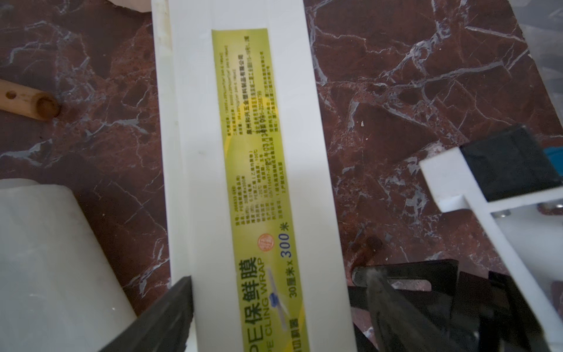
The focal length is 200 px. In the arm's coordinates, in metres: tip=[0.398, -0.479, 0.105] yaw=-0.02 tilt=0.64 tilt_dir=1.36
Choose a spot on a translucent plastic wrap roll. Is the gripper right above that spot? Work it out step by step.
Translucent plastic wrap roll: at (65, 307)
Where the gripper would land: (280, 286)
Gap right in the image ~ -0.128 m
Gap up in the image ~ -0.022 m
Image right, in the arm's axes = (cos(yaw), sin(yaw)) = (cos(-0.02), sin(-0.02)) = (1.000, -0.020)
Image up, in the arm's axes = (-sin(yaw), cos(yaw)) = (0.020, 1.000)
Move = gap right * image right + gap up * image up = -0.128 * (1.000, -0.020) + (-0.022) * (0.020, 1.000) = (-0.128, -0.019) m
Target = tip + move = (0.398, -0.479) + (-0.128, -0.019) = (0.270, -0.498) m
Length of the move = sqrt((-0.128)**2 + (-0.019)**2) = 0.129 m
Lined up (within 0.02 m)? 0.129 >= 0.02, so no
